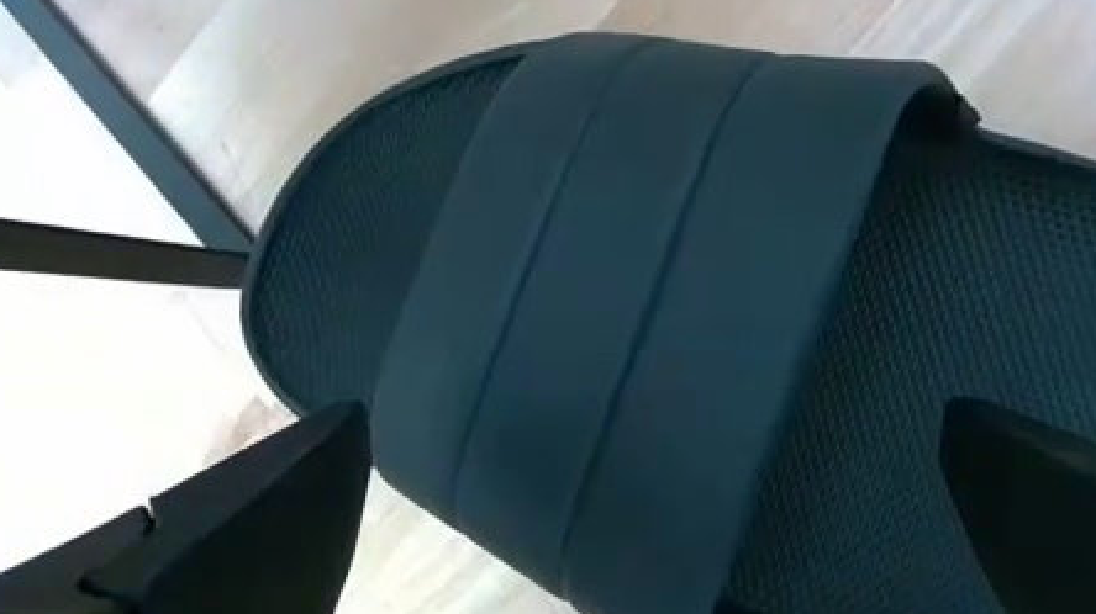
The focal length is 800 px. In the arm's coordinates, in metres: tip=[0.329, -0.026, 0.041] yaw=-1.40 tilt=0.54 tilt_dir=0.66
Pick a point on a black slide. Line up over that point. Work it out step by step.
Black slide: pixel (657, 260)
Going straight down, the gripper lands at: (657, 428)
Gap right in the image ≈ 0.001 m
Gap up in the image ≈ 0.023 m
Image right, in the arm's axes = (cos(yaw), sin(yaw)) = (cos(-1.40), sin(-1.40)) = (0.170, -0.985)
Image up, in the arm's axes = (-sin(yaw), cos(yaw)) = (0.985, 0.170)
Move = gap right × image right + gap up × image up = 0.001 × (0.170, -0.985) + 0.023 × (0.985, 0.170) = (0.023, 0.003) m
New position = tip + move = (0.329, -0.026) + (0.023, 0.003) = (0.352, -0.023) m
Distance to move = √(0.023² + 0.003²) = 0.023 m
Lined up before moving (within 0.02 m)? 0.023 ≥ 0.02, so no
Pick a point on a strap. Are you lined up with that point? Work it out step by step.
Strap: pixel (586, 395)
Going straight down, the gripper lands at: (657, 428)
Gap right in the image ≈ -0.009 m
Gap up in the image ≈ 0.005 m
Image right, in the arm's axes = (cos(yaw), sin(yaw)) = (cos(-1.40), sin(-1.40)) = (0.170, -0.985)
Image up, in the arm's axes = (-sin(yaw), cos(yaw)) = (0.985, 0.170)
Move = gap right × image right + gap up × image up = -0.009 × (0.170, -0.985) + 0.005 × (0.985, 0.170) = (0.003, 0.010) m
New position = tip + move = (0.329, -0.026) + (0.003, 0.010) = (0.332, -0.016) m
Distance to move = √(0.003² + 0.010²) = 0.010 m
Lined up (within 0.02 m)? 0.010 < 0.02, so yes
